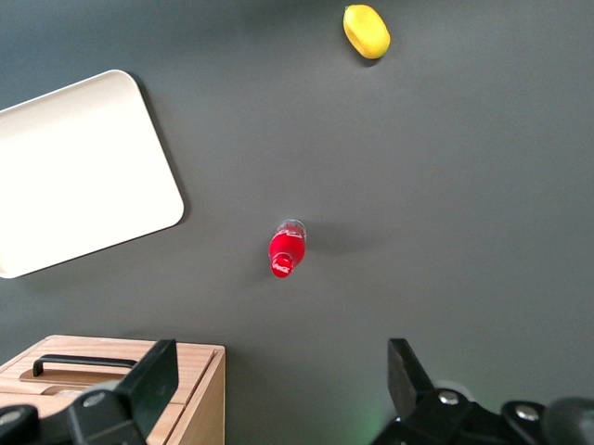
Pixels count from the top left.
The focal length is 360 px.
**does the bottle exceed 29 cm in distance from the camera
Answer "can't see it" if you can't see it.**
Yes.

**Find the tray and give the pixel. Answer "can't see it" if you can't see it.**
column 79, row 171

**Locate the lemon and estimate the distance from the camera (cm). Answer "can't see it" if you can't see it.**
column 366, row 31, 52.5 cm

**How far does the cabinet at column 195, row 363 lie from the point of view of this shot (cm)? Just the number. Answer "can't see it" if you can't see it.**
61.5

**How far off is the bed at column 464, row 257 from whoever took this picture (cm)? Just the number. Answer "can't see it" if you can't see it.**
can't see it

